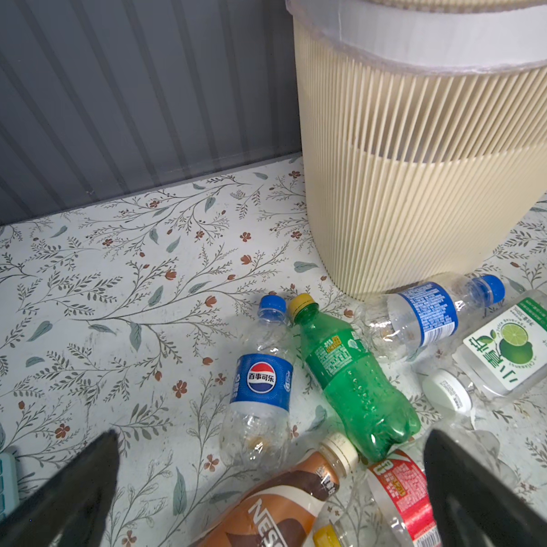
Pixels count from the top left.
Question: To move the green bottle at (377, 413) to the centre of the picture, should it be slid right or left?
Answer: left

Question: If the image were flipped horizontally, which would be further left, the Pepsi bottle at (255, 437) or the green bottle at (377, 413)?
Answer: the green bottle

